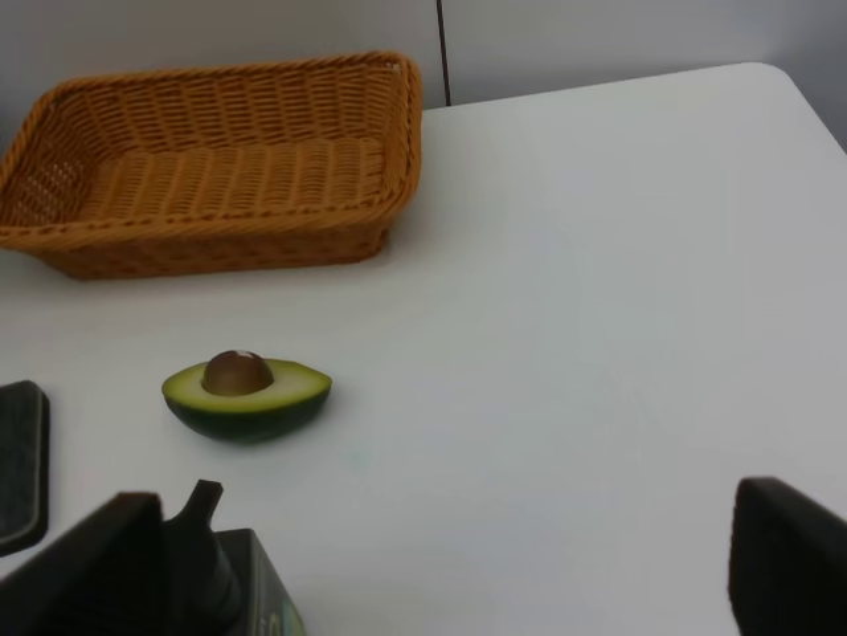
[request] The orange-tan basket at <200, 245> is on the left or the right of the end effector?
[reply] left
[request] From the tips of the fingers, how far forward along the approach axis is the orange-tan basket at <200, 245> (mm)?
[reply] 400 mm
